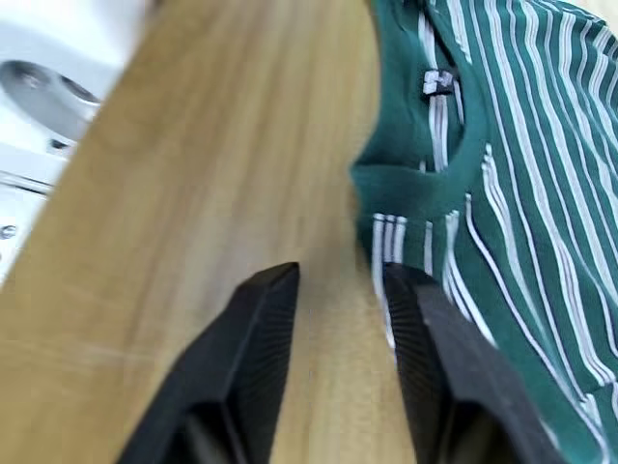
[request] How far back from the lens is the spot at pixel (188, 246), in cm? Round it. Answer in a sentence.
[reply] The range from the camera to the spot at pixel (188, 246) is 11 centimeters.
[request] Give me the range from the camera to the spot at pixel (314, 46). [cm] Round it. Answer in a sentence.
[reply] In this image, the depth of the spot at pixel (314, 46) is roughly 15 centimeters.
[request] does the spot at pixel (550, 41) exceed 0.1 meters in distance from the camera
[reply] yes
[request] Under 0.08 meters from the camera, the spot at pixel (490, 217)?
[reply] no
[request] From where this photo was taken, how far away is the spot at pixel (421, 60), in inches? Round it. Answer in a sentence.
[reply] Looking through the camera, the spot at pixel (421, 60) is about 6 inches away.
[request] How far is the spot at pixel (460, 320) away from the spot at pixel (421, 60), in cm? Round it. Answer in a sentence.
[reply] In the real scene, the spot at pixel (460, 320) and the spot at pixel (421, 60) are separated by 15 centimeters, point to point.
